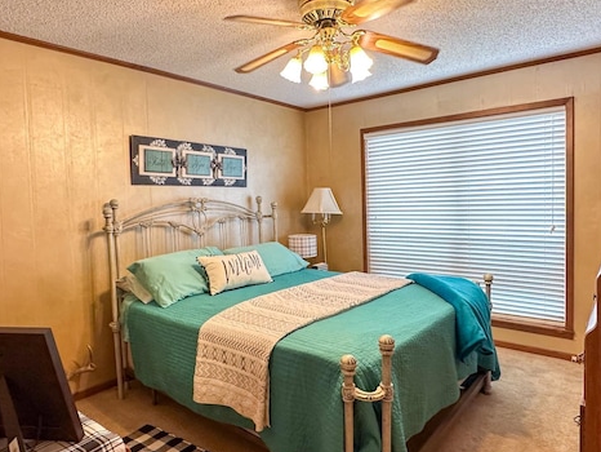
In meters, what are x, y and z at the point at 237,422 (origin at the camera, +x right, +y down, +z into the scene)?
(-0.32, 1.00, 2.09)

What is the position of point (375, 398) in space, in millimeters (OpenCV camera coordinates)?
(287, 656, 1562)

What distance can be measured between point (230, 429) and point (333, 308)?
0.91m

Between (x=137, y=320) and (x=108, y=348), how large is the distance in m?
0.63

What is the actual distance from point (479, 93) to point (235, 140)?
7.67ft

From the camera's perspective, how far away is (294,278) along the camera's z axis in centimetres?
349

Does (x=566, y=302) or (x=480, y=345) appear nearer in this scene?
(x=480, y=345)

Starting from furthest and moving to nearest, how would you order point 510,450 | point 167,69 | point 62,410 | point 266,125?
point 266,125 → point 167,69 → point 510,450 → point 62,410

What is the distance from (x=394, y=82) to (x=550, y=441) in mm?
3054

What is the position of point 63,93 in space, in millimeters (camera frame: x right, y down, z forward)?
(-1680, -940, 2843)

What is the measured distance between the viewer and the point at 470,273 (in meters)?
3.90

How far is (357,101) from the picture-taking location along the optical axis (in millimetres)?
4484

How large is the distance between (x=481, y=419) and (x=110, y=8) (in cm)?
334

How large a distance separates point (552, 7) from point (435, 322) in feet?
6.47

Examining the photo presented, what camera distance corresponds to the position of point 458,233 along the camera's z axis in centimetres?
394

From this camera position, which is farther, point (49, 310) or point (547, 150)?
point (547, 150)

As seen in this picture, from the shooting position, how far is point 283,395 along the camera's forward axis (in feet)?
6.12

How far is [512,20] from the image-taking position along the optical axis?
256cm

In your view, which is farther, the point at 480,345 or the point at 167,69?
the point at 167,69

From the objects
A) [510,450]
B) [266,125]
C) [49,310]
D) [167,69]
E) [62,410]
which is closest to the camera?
[62,410]

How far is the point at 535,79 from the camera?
338 centimetres

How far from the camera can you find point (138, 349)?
108 inches

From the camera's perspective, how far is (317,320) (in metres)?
2.22
